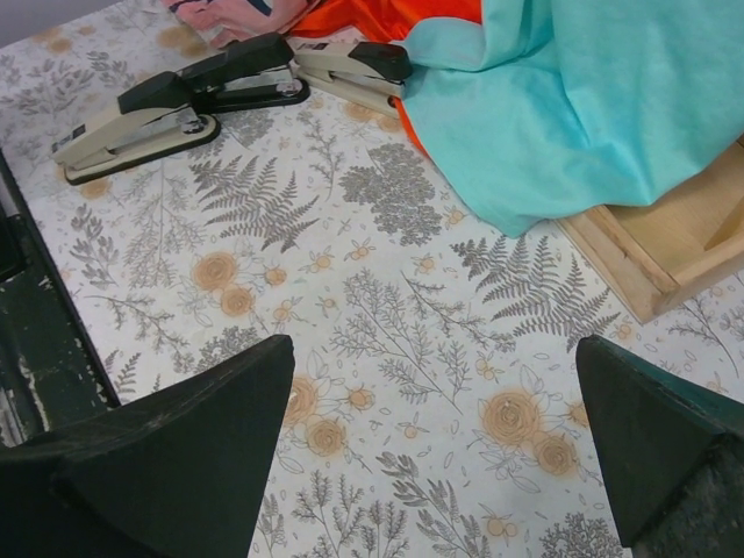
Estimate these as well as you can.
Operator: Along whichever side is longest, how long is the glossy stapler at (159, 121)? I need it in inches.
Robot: Estimated 9.6 inches.
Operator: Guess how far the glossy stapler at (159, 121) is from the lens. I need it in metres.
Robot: 0.499 metres or so.
